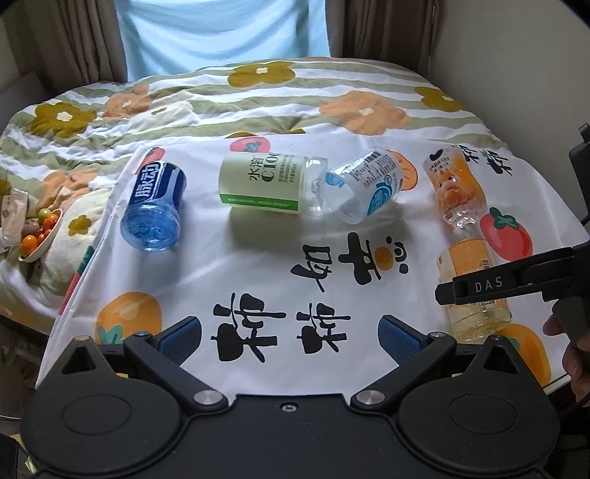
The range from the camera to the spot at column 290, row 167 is 25.3 cm.
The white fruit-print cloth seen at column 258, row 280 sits 25.8 cm from the camera.
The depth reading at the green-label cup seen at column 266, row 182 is 25.6 cm.
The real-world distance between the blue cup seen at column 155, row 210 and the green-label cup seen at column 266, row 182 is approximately 11.3 cm.
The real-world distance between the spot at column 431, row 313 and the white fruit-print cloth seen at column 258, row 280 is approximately 16.9 cm.
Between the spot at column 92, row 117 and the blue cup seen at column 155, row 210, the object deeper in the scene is the spot at column 92, row 117.
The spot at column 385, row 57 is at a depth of 111.0 cm.
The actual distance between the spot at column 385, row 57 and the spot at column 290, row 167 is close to 139.0 cm.
